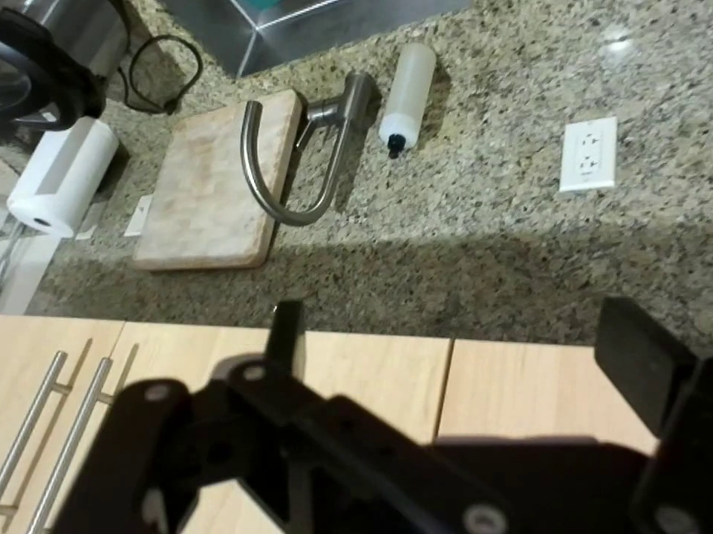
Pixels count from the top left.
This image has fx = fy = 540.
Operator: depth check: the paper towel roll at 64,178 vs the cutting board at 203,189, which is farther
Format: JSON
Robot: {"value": "paper towel roll"}
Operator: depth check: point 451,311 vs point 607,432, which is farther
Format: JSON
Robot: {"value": "point 451,311"}
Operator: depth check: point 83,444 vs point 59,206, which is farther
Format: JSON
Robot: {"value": "point 59,206"}
